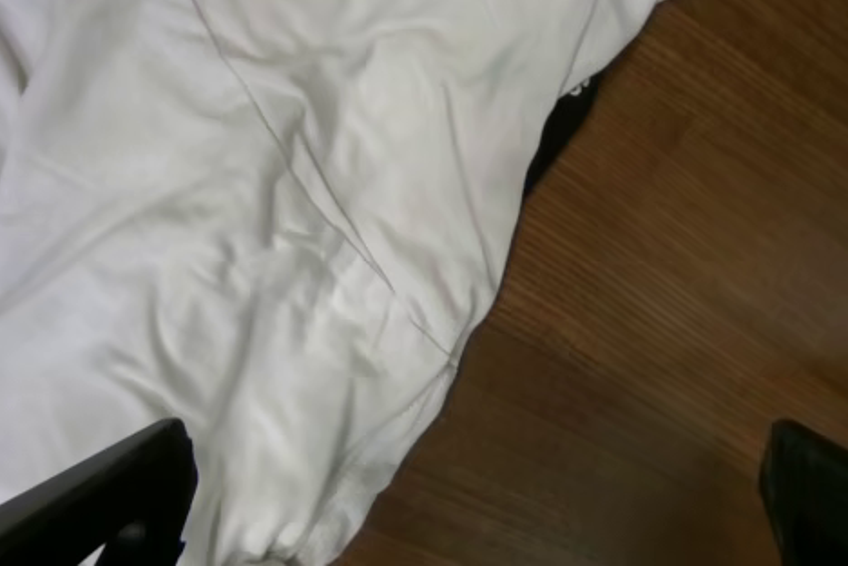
| the white garment at (x=231, y=97) L/R of the fingertips | Left |
| the white garment at (x=231, y=97) vertical misalignment, end effector frame | Up: 0.036 m |
| camera-to-white garment at (x=231, y=97) distance | 0.165 m |
